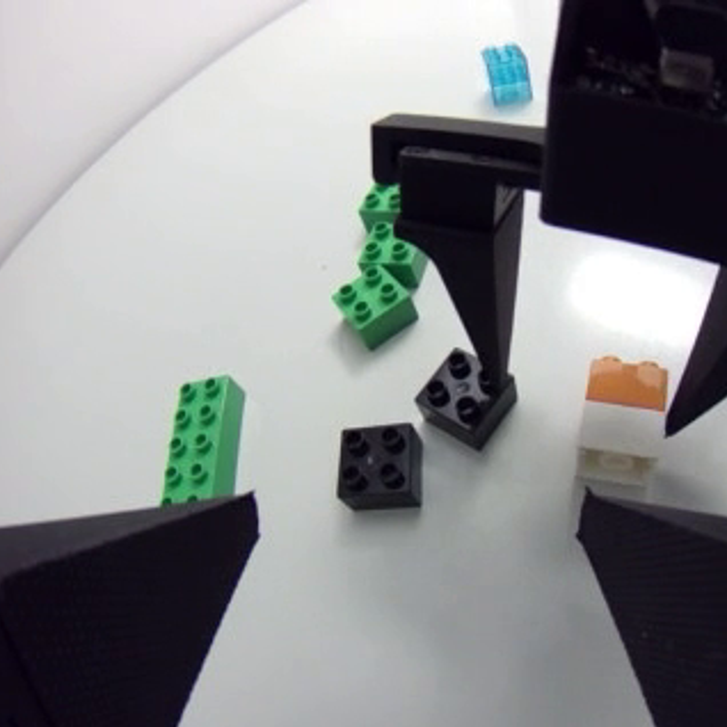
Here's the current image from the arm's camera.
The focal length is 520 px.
Query: Give me the width of the black brick near [382, 465], please. Answer in a sentence.
Result: The black brick near [382, 465] is approximately 3.4 cm in width.
Query: How far is the black brick near [382, 465] from where the picture was taken? Answer in a sentence.
Result: Measured from the camera, the black brick near [382, 465] is 20.6 cm away.
Query: Work out how far the long green brick near [202, 435] is from the black brick near [382, 465]. Answer in a sentence.
Result: The distance from the long green brick near [202, 435] to the black brick near [382, 465] is 9.7 cm.
